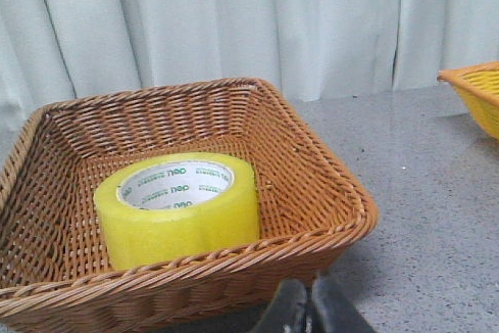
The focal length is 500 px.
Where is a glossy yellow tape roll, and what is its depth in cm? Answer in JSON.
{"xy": [178, 219], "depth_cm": 31.0}
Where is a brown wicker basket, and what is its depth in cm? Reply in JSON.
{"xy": [51, 287], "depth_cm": 25.1}
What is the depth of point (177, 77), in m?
0.660
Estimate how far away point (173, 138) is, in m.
0.552
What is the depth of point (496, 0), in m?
0.710
